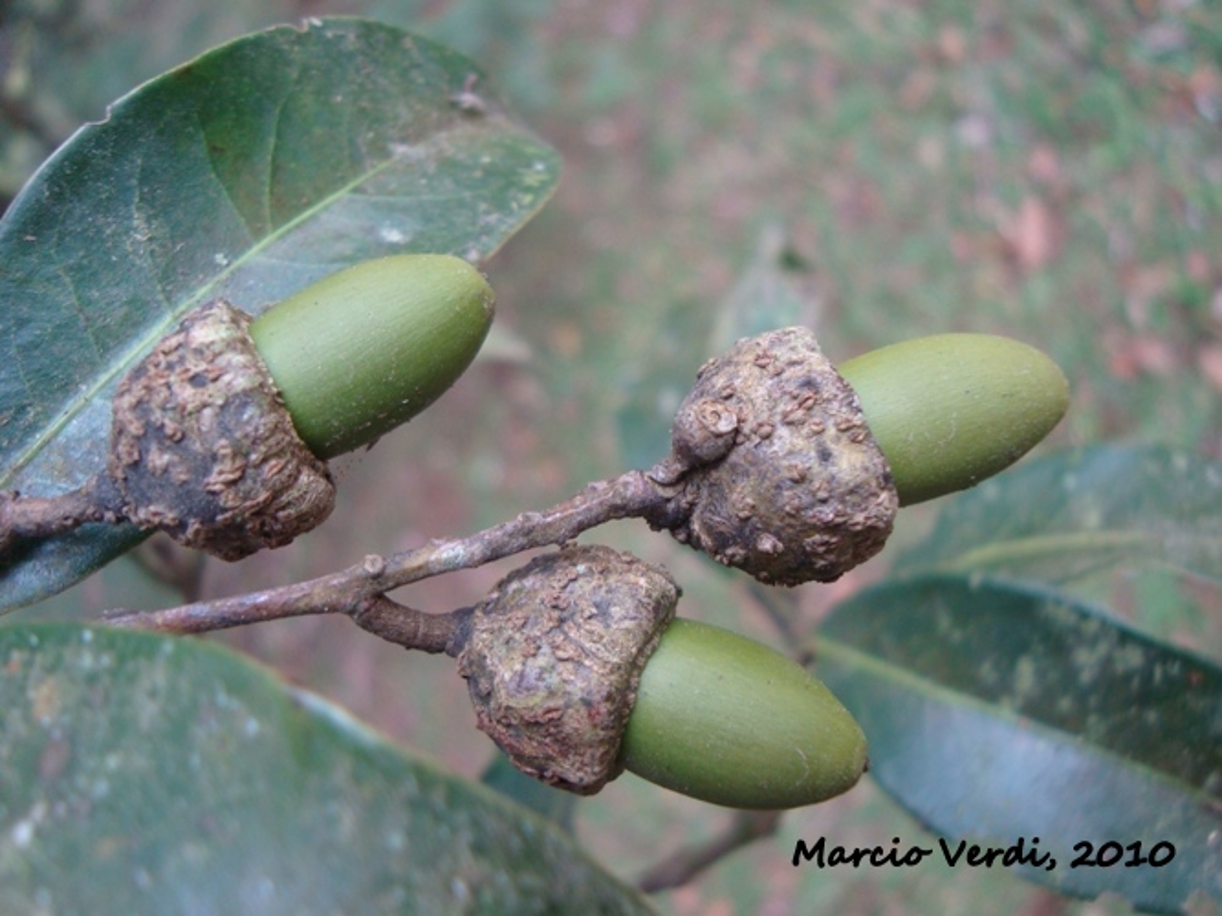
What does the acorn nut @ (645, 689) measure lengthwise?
Looks like 1 inch.
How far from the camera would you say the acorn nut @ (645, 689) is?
Roughly 4 inches.
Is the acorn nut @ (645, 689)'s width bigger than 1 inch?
Nope
